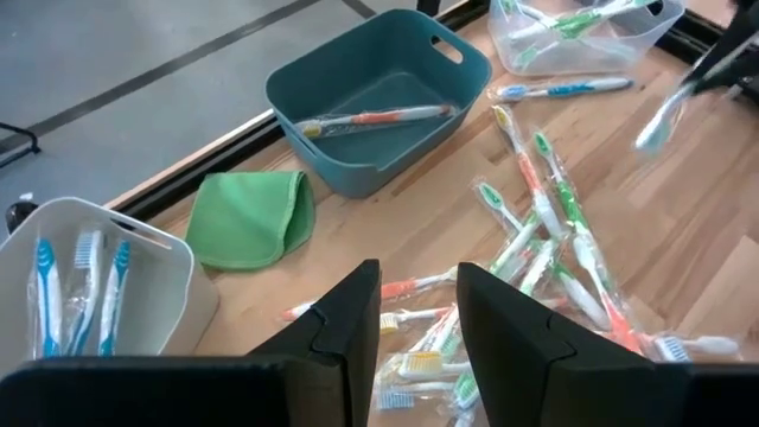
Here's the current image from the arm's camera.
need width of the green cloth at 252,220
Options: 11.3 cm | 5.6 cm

11.3 cm

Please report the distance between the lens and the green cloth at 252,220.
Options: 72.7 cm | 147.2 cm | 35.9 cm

35.9 cm

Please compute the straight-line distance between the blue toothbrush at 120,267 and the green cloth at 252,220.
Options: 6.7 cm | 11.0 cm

11.0 cm

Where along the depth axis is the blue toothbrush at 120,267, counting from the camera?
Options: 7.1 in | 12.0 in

12.0 in

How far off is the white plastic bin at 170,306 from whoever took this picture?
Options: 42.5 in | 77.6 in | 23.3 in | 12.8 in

12.8 in

